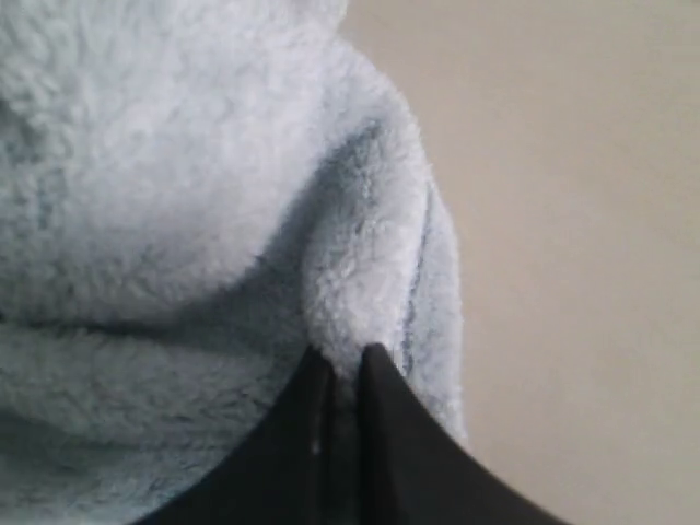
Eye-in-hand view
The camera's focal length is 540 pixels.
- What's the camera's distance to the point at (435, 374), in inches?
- The point at (435, 374) sits about 5 inches away.
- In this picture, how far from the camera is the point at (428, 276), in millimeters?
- 133 millimeters, roughly.
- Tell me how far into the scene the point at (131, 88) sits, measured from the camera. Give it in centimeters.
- About 12 centimeters.
